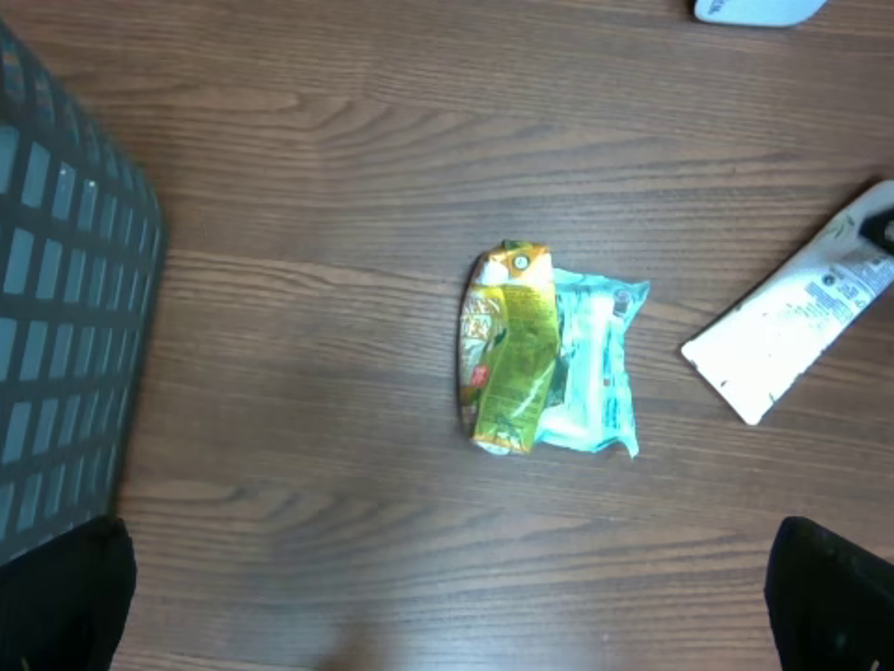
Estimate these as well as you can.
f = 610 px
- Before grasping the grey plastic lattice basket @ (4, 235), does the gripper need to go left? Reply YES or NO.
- YES.
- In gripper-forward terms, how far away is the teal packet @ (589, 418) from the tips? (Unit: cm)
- About 27 cm along the axis.
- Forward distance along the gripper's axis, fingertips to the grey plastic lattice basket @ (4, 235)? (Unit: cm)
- Something like 15 cm.
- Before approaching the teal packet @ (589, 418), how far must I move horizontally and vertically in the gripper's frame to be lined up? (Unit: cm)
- You'd move 10 cm right and 15 cm down.
